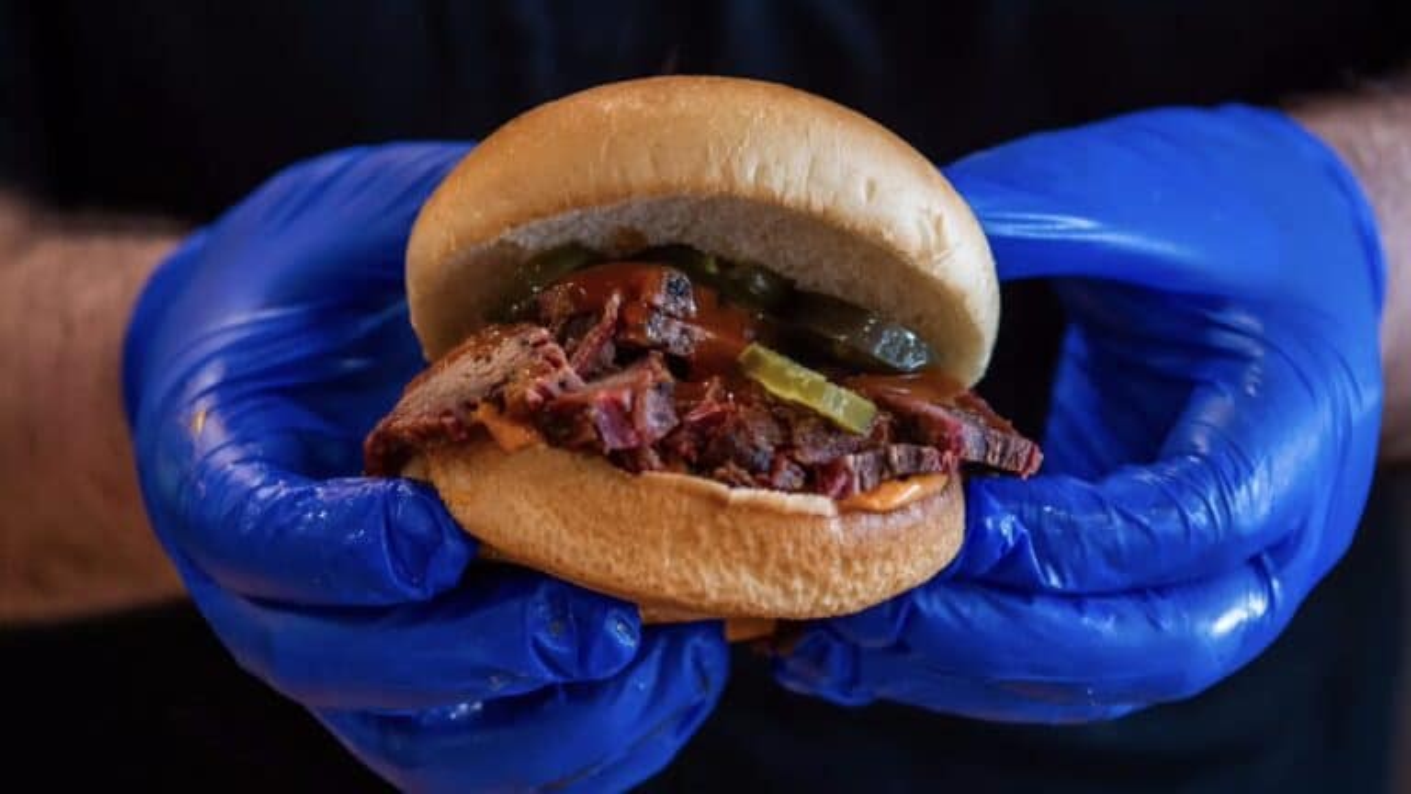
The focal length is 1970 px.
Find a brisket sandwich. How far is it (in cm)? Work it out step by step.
Location: (702, 353)
Opposite edges: (410, 287), (1038, 453)
Size in pixels = √((1038 - 410)² + (453 - 287)²) = 650 px
True size ≈ 11.8 cm
Depth = focal length · true size / size in pixels = 1970 · 11.8 / 650 = 35.8 cm
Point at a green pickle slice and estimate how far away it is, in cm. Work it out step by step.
Location: (857, 335)
Opposite edges: (789, 307), (932, 362)
Size in pixels = √((932 - 789)² + (362 - 307)²) = 153 px
True size ≈ 3.0 cm
Depth = focal length · true size / size in pixels = 1970 · 3.0 / 153 = 38.6 cm
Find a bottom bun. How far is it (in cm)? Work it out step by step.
Location: (693, 533)
Opposite edges: (412, 467), (941, 567)
Size in pixels = √((941 - 412)² + (567 - 467)²) = 538 px
True size ≈ 9.5 cm
Depth = focal length · true size / size in pixels = 1970 · 9.5 / 538 = 34.8 cm
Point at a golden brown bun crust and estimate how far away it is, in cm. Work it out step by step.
Location: (710, 204)
Opposite edges: (440, 188), (980, 232)
Size in pixels = √((980 - 440)² + (232 - 188)²) = 542 px
True size ≈ 9.9 cm
Depth = focal length · true size / size in pixels = 1970 · 9.9 / 542 = 36.0 cm
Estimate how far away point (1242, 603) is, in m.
0.397
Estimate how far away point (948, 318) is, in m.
0.383
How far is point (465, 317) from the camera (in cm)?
39.4
